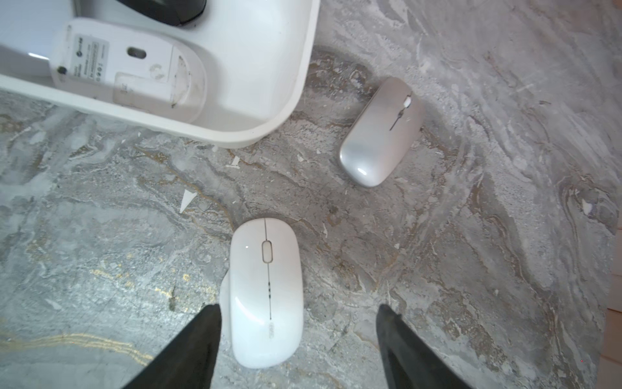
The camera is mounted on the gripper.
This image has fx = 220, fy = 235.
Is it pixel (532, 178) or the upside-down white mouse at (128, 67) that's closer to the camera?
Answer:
the upside-down white mouse at (128, 67)
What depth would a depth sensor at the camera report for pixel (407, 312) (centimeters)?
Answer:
22.8cm
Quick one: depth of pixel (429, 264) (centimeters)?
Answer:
23.7cm
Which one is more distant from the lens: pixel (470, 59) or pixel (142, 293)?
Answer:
pixel (470, 59)
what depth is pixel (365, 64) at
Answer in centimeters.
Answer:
23.2cm
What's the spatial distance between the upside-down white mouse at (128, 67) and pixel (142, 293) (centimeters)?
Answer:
15.7cm
